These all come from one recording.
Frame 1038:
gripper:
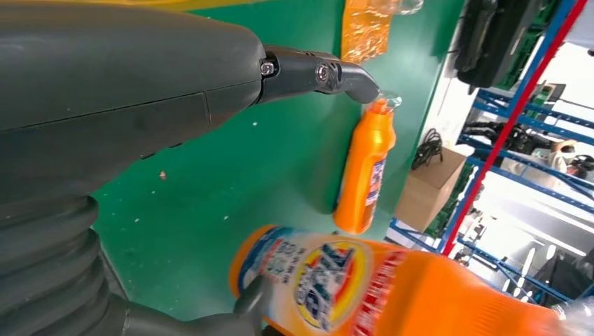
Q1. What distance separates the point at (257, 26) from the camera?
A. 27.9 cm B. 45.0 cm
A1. A

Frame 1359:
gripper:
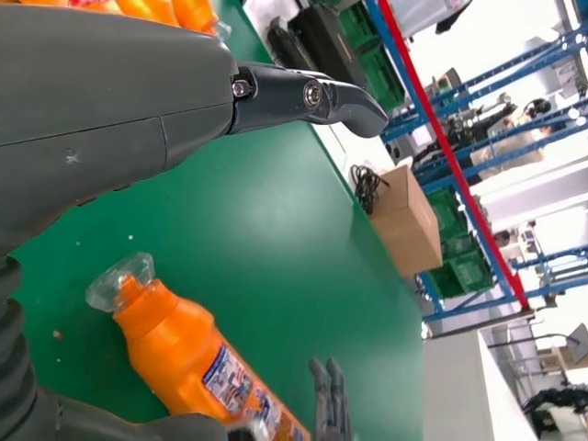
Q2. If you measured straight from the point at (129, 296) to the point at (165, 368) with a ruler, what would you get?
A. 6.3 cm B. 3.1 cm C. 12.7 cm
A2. A

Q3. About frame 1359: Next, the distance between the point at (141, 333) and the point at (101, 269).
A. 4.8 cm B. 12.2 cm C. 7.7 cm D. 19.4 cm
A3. C

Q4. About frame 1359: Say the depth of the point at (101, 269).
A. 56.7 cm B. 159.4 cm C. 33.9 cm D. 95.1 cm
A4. C

